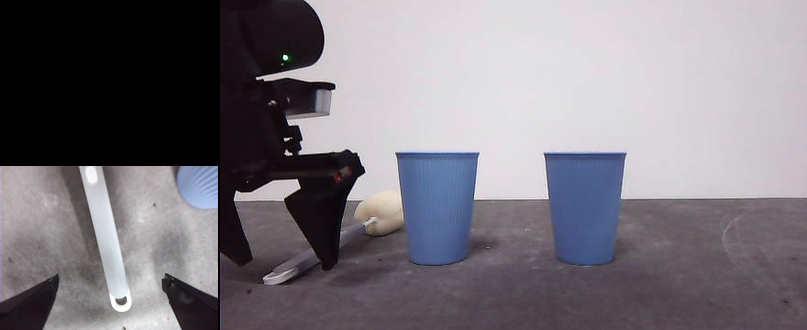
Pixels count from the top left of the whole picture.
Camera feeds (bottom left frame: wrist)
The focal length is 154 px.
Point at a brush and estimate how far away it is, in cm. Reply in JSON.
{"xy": [104, 234], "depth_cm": 13.2}
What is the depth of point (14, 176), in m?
0.146
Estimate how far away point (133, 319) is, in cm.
14.8
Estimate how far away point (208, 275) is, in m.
0.152
